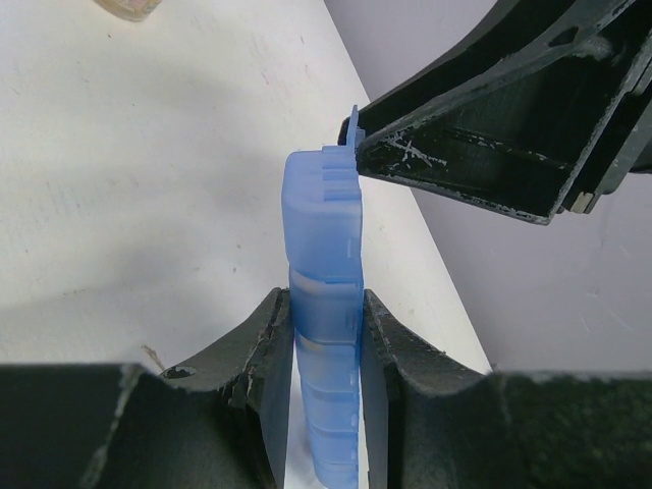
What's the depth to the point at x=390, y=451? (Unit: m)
0.062 metres.
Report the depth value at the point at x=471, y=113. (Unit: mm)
Close to 145 millimetres.
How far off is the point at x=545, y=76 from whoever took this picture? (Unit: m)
Approximately 0.140 metres.
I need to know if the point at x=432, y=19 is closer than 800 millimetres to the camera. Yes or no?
Yes.
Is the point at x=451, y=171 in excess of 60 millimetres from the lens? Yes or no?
Yes.
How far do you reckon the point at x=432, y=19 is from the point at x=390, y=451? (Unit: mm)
Estimated: 656 millimetres.
